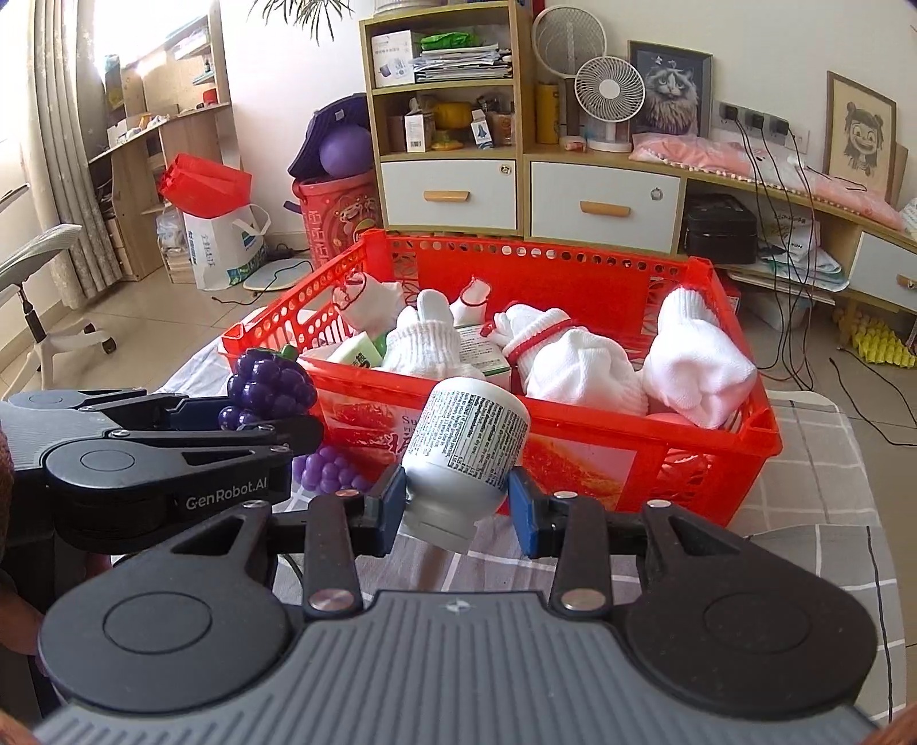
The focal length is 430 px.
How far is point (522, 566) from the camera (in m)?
0.265
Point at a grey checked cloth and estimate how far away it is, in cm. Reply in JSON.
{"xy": [813, 492], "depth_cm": 26.8}
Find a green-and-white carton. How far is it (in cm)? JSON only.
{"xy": [359, 353], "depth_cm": 31.2}
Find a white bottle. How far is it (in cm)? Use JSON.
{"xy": [464, 452], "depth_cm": 14.0}
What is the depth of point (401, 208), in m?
1.086
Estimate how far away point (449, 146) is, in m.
0.996
